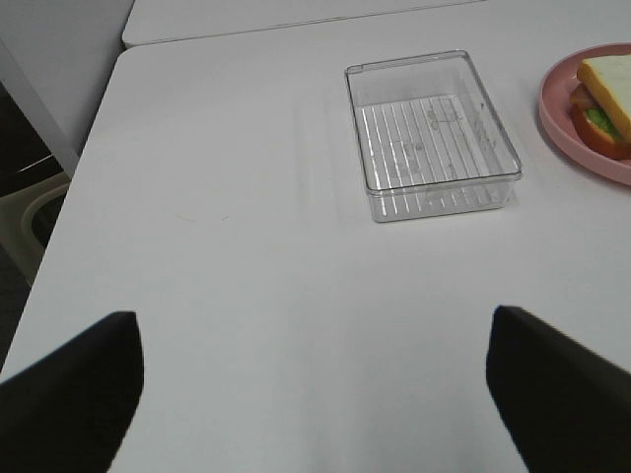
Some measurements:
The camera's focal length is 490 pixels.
Prompt: How far back from the lens is the plate at 567,123?
Response: The plate at 567,123 sits about 499 mm away.

Prompt: Give the 3D distance separating the plate at 567,123 and the surface at 423,324.
Response: About 274 mm.

Prompt: Measure how much further back the surface at 388,425 is relative to the surface at 39,413.
Response: About 257 mm.

Prompt: i need the depth for the surface at 524,316
Response: Around 110 mm.

Prompt: Tell me how far into the scene the surface at 194,445 sits, measured from the camera.
Response: It's 341 mm away.

Prompt: the depth at the surface at 125,257?
Response: About 456 mm.

Prompt: I'm wondering how far the surface at 194,445 is from the surface at 388,425.
Response: approx 135 mm

